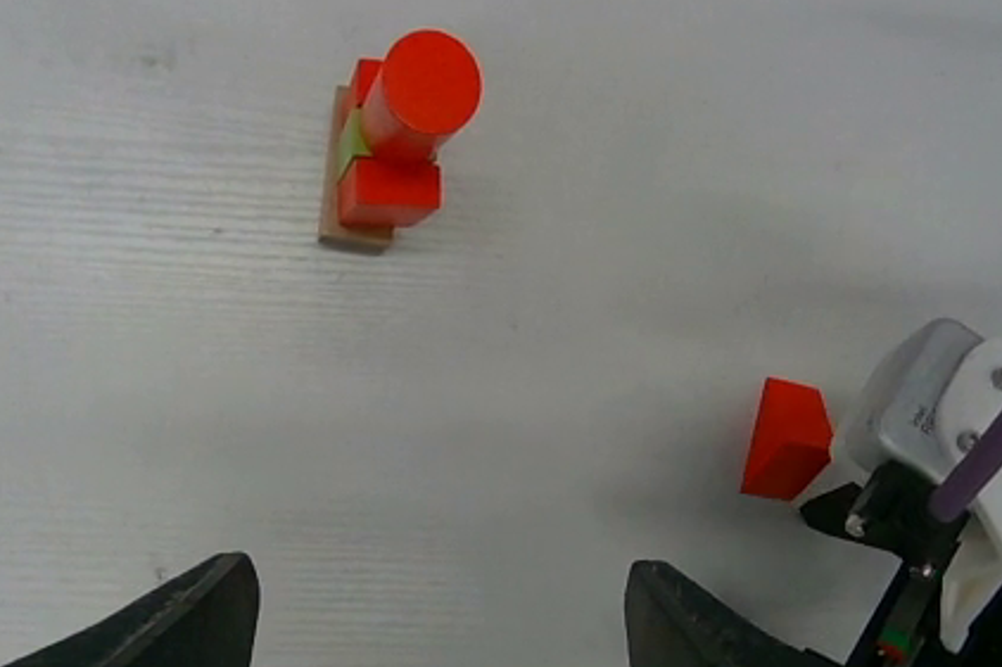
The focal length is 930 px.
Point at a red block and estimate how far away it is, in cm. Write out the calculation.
Pixel: (787, 456)
Endpoints: (780, 496), (805, 385)
Size in the image = sqrt((805 - 780)^2 + (496 - 385)^2) = 114 px
True size ≈ 4.6 cm
Depth = focal length * true size / size in the image = 930 * 4.6 / 114 = 37.5 cm
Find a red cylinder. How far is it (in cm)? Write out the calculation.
Pixel: (423, 98)
Endpoints: (375, 78), (468, 120)
Size in the image = sqrt((468 - 375)^2 + (120 - 78)^2) = 102 px
True size ≈ 2.4 cm
Depth = focal length * true size / size in the image = 930 * 2.4 / 102 = 21.9 cm
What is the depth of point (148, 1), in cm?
31.2
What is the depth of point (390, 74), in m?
0.21
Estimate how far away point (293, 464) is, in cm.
34.3
